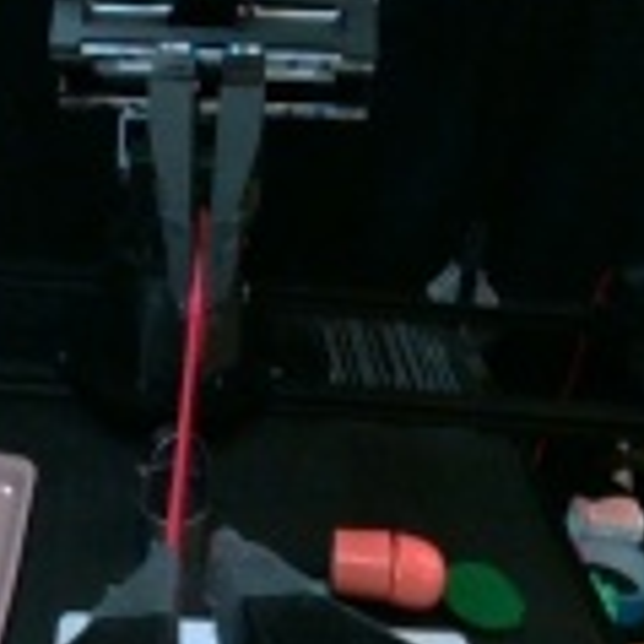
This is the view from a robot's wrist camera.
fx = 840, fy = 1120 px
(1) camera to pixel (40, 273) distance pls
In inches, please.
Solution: 34.6
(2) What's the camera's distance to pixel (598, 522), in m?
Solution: 0.993
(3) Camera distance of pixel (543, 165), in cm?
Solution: 98.0
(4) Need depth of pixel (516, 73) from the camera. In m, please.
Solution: 0.917
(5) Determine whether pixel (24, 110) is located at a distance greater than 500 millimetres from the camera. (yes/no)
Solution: yes
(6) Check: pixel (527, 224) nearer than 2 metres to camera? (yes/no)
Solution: yes
